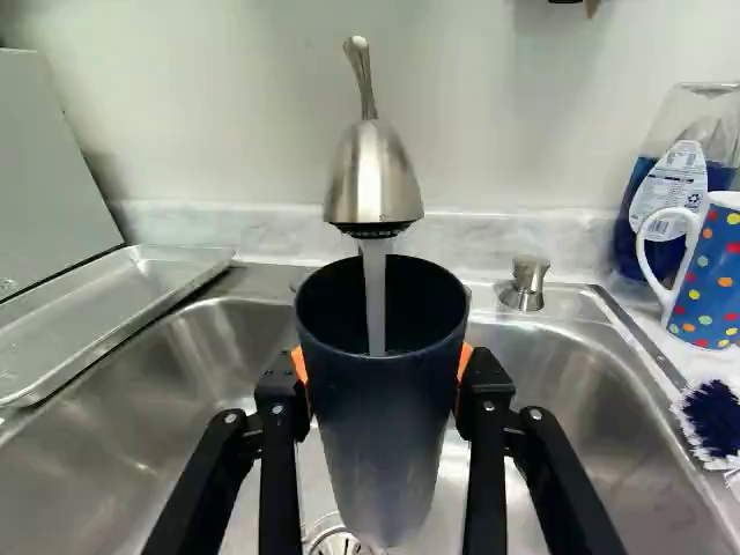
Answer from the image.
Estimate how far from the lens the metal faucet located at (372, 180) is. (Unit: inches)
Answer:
4.7 in
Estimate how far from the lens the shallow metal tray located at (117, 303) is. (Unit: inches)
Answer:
15.0 in
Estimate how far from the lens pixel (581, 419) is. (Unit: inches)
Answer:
11.0 in
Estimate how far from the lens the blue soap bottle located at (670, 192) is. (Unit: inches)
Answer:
11.1 in
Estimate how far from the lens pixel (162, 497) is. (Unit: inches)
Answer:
13.6 in
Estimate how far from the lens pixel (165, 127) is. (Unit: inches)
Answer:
17.0 in
